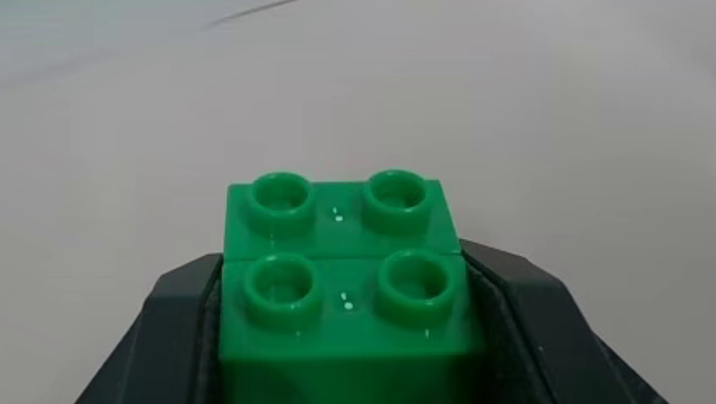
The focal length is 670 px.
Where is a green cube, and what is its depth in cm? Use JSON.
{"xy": [345, 320], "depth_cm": 7.9}
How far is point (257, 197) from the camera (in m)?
0.093
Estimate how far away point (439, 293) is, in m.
0.081
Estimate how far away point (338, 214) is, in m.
0.095
